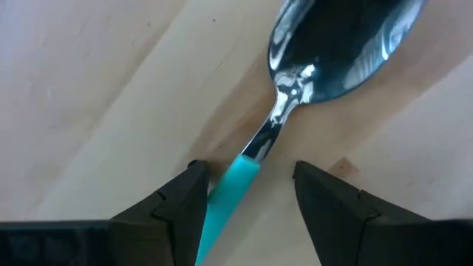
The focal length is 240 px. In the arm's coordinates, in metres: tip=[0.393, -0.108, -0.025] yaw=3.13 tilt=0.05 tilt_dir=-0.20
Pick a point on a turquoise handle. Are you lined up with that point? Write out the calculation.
Turquoise handle: at (227, 194)
Going straight down, the gripper lands at: (258, 173)
Error right in the image ≈ -0.013 m
Error up in the image ≈ 0.000 m
Image right, in the arm's axes = (cos(yaw), sin(yaw)) = (cos(3.13), sin(3.13)) = (-1.000, 0.012)
Image up, in the arm's axes = (-sin(yaw), cos(yaw)) = (-0.012, -1.000)
Move = error right × image right + error up × image up = -0.013 × (-1.000, 0.012) + 0.000 × (-0.012, -1.000) = (0.013, 0.000) m
Target = tip + move = (0.393, -0.108) + (0.013, 0.000) = (0.406, -0.108) m
Distance to move = √(0.013² + 0.000²) = 0.013 m
Lined up (within 0.02 m)? 0.013 < 0.02, so yes
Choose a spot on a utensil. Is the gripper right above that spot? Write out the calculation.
Utensil: at (337, 37)
Going straight down, the gripper lands at: (258, 173)
Error right in the image ≈ 0.022 m
Error up in the image ≈ 0.057 m
Image right, in the arm's axes = (cos(yaw), sin(yaw)) = (cos(3.13), sin(3.13)) = (-1.000, 0.012)
Image up, in the arm's axes = (-sin(yaw), cos(yaw)) = (-0.012, -1.000)
Move = error right × image right + error up × image up = 0.022 × (-1.000, 0.012) + 0.057 × (-0.012, -1.000) = (-0.023, -0.057) m
Target = tip + move = (0.393, -0.108) + (-0.023, -0.057) = (0.370, -0.165) m
Distance to move = √((-0.023)² + (-0.057)²) = 0.061 m
Lined up (within 0.02 m)? 0.061 ≥ 0.02, so no
